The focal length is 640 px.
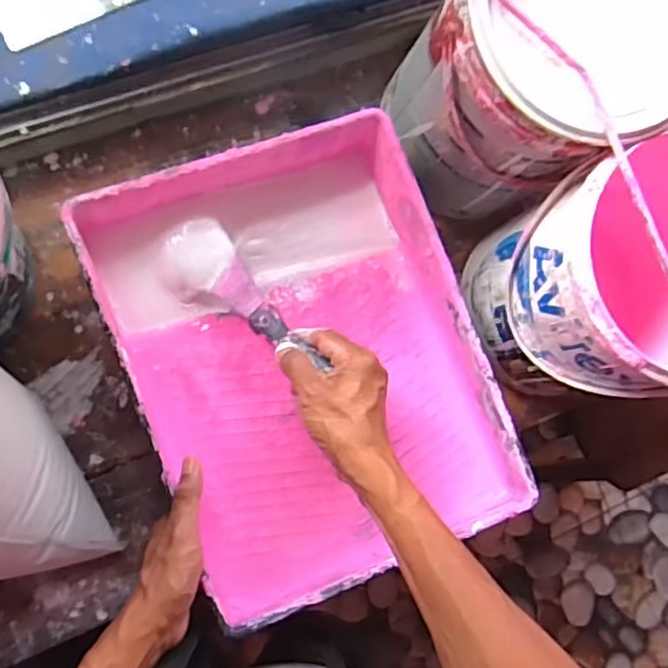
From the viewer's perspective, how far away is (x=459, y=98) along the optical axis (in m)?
0.496

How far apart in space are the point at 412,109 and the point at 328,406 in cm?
27.7

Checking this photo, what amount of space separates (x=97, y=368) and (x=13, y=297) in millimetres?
105

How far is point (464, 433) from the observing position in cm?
56.0

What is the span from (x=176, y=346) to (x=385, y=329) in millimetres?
182

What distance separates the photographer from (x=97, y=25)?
55.2cm

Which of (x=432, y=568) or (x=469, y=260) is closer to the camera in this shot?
(x=432, y=568)

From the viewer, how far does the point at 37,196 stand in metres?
0.559

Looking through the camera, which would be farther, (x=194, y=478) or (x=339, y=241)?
(x=339, y=241)

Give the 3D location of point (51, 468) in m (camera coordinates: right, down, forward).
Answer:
(-0.220, 0.105, 0.472)

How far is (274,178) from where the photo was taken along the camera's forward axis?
55.9 cm

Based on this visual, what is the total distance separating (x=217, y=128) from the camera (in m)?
0.613

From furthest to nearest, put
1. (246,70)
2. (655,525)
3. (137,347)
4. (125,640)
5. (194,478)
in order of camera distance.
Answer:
(655,525) > (246,70) > (137,347) > (194,478) > (125,640)

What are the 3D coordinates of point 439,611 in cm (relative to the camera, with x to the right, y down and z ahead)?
(6.4, 17.0, 38.6)

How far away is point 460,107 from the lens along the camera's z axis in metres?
0.501

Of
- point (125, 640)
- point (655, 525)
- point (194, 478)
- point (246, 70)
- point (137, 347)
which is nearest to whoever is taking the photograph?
point (125, 640)

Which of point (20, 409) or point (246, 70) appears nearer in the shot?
point (20, 409)

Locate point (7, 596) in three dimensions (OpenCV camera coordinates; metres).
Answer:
(-0.277, 0.222, 0.501)

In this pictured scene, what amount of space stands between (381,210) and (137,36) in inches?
9.90

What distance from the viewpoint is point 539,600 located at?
4.502 ft

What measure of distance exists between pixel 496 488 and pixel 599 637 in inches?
43.88

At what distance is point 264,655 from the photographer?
56.5 centimetres

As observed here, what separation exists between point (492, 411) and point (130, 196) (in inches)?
13.47
